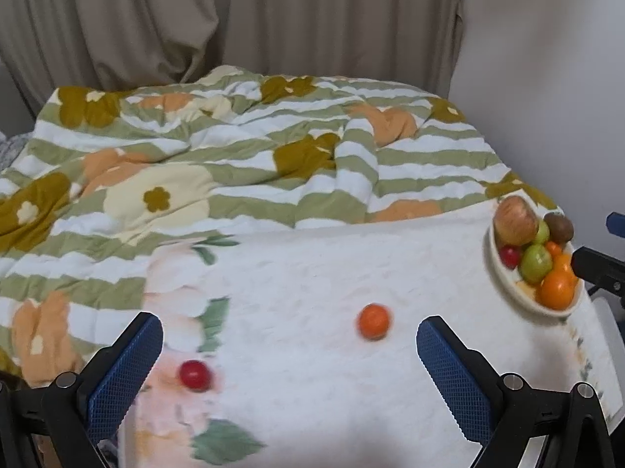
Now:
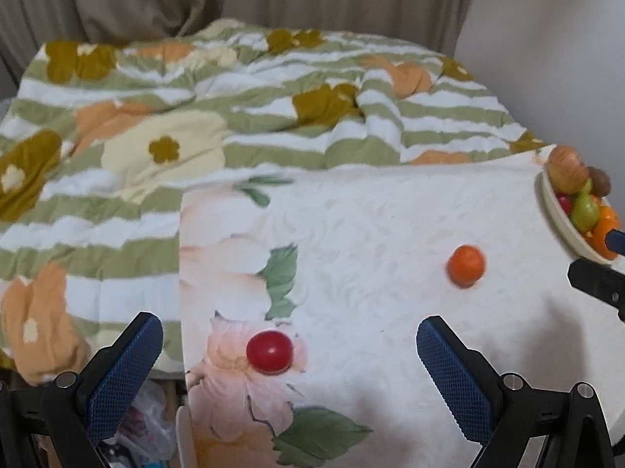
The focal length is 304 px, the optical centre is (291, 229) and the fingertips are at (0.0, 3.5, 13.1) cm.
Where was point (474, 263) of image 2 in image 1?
[377, 321]
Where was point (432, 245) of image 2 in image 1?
[349, 301]
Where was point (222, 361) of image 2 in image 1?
[164, 378]
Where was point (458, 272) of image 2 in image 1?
[364, 327]
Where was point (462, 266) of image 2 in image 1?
[366, 323]
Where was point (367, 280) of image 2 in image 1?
[281, 330]
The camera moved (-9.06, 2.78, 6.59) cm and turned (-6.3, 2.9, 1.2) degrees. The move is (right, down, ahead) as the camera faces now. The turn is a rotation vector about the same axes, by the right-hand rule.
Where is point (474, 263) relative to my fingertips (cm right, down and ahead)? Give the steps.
Match in image 1: (377, 321)
Lens distortion: too large to triangulate
Depth: about 23.5 cm
Right of the camera: about 16.4 cm
Down from the camera: about 3.1 cm
Offset = (right, down, depth) - fingertips = (16.4, 3.1, 23.5) - (0.0, 3.5, 13.1) = (16.4, -0.4, 10.4) cm
Between the fingers? no
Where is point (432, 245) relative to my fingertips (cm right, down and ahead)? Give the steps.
Match in image 1: (349, 301)
Lens distortion: too large to triangulate
Depth: about 27.7 cm
Right of the camera: about 13.9 cm
Down from the camera: about 1.6 cm
Offset = (right, down, depth) - fingertips = (13.9, 1.6, 27.7) - (0.0, 3.5, 13.1) = (13.9, -1.9, 14.6) cm
Between the fingers? no
